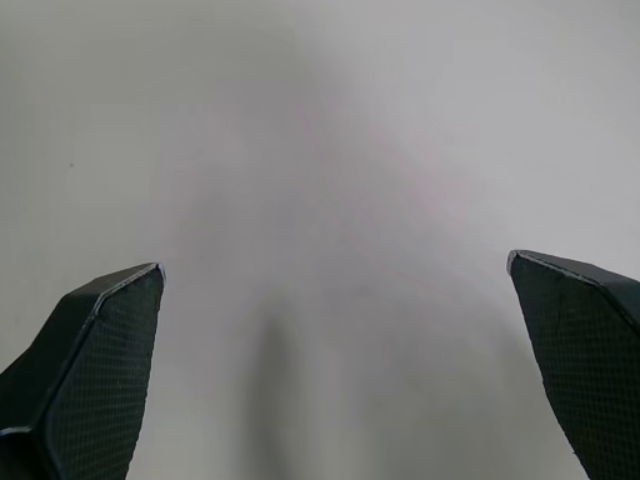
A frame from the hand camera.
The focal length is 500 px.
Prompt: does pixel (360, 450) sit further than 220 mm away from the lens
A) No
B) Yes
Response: A) No

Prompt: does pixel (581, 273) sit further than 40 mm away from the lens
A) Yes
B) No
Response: A) Yes

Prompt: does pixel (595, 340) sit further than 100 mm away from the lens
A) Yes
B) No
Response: B) No

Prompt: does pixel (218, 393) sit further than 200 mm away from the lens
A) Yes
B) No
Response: B) No

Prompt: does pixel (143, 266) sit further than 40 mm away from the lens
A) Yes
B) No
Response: A) Yes

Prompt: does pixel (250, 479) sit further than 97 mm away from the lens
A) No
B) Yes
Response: B) Yes

